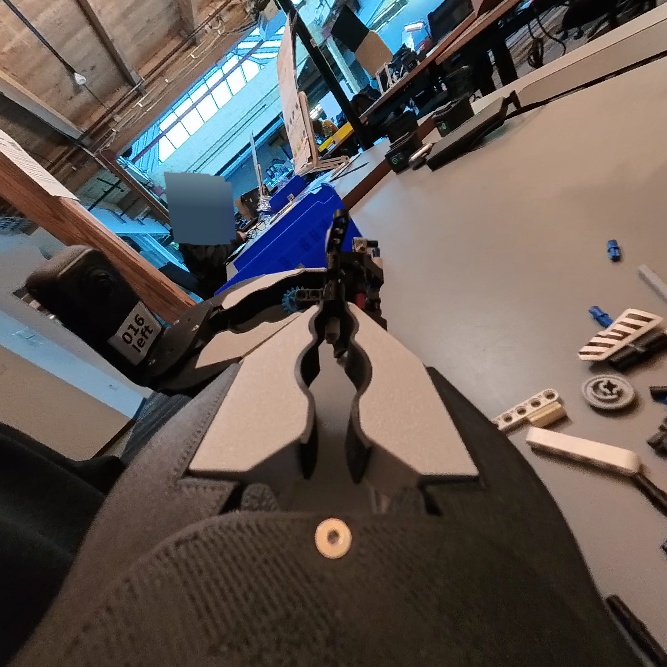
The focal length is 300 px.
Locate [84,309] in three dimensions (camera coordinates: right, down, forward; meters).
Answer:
(-0.152, -0.015, 0.181)

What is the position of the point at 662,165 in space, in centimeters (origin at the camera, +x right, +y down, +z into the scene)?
(23.9, -12.2, 21.4)

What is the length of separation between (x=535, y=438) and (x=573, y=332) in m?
0.074

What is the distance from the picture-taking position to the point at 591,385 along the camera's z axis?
0.471 feet

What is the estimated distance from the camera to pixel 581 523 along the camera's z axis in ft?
0.388

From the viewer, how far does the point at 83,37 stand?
359.4 centimetres

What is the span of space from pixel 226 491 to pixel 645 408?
17.3 cm

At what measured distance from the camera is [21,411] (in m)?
2.989

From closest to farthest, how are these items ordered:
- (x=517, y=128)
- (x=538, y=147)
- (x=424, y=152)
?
(x=538, y=147) < (x=517, y=128) < (x=424, y=152)

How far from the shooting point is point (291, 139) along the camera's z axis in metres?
1.298

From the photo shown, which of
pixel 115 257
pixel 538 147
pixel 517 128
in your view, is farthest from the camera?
pixel 115 257

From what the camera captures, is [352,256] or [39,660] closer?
[39,660]

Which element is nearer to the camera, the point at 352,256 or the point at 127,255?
the point at 352,256

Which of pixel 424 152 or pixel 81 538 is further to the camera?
pixel 424 152

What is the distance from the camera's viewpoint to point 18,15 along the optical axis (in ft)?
9.290

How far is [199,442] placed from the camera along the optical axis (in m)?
0.070

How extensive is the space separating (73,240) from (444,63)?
2533 millimetres

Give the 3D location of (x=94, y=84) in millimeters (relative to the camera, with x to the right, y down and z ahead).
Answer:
(-3433, -3576, 4264)

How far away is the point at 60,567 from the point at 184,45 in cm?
693.1

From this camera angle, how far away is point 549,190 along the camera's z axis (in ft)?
0.921

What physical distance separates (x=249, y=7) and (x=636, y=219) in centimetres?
729.7

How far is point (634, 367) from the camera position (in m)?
0.142

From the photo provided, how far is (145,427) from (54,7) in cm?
448.3
